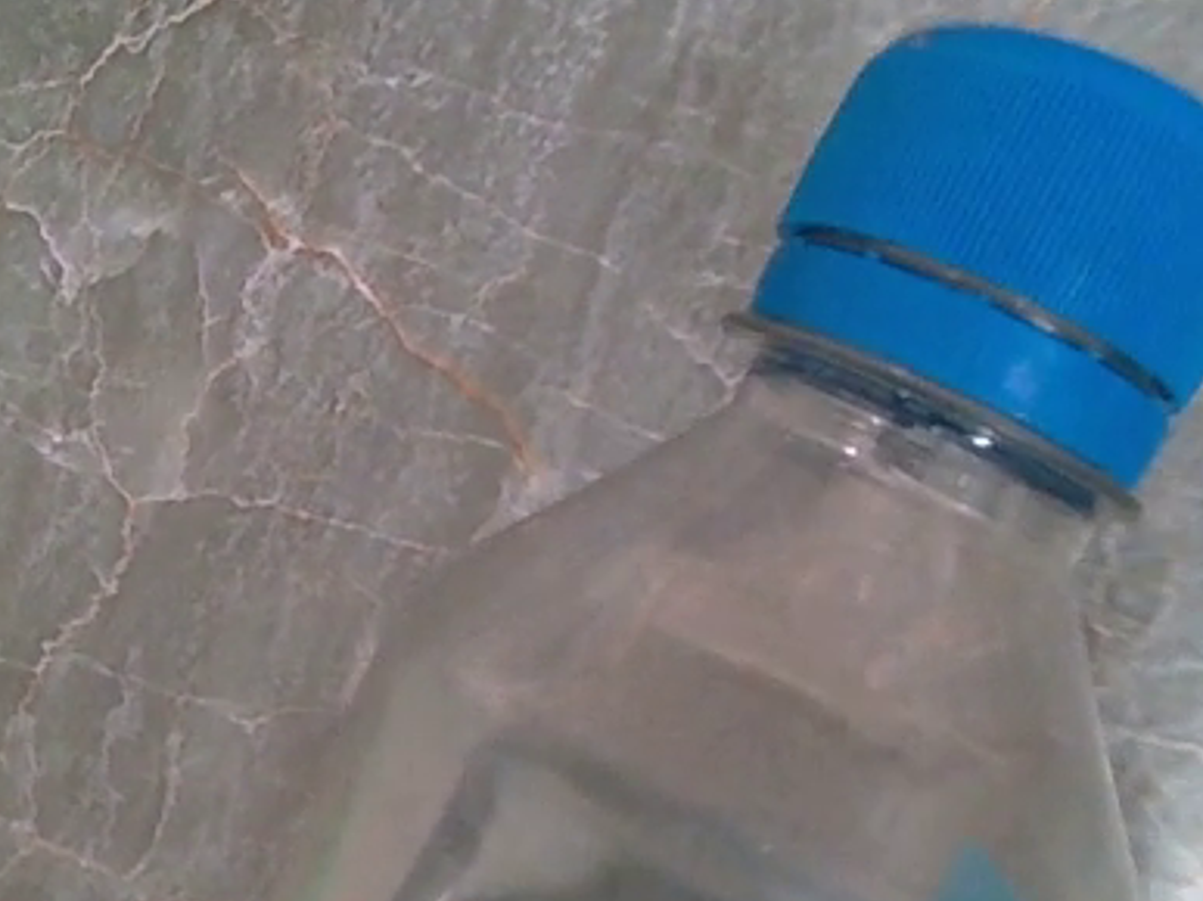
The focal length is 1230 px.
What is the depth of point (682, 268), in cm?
11.5
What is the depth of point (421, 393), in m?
0.122
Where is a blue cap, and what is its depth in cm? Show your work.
Location: (1024, 212)
Edge pixels: (954, 404), (1106, 54)
Size in pixels = √((1106 - 954)² + (404 - 54)²) = 382 px
Physical size ≈ 2.2 cm
Distance = focal length × physical size / size in pixels = 1230 × 2.2 / 382 = 7.1 cm
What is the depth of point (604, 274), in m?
0.117
